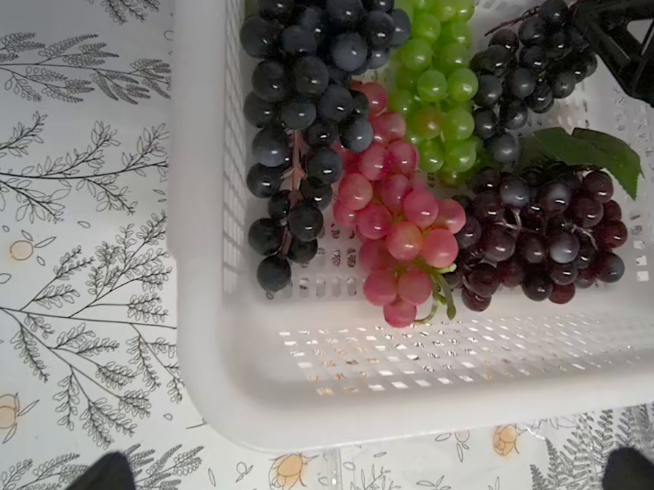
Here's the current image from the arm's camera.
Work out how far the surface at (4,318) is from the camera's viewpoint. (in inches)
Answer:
Approximately 9.6 inches
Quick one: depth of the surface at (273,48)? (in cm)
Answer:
Approximately 22.9 centimetres
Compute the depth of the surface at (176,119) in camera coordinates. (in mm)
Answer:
Approximately 171 millimetres
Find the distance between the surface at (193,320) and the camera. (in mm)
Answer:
Approximately 167 millimetres
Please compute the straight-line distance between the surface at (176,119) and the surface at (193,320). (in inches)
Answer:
Approximately 2.5 inches
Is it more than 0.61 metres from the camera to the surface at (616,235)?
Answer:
No
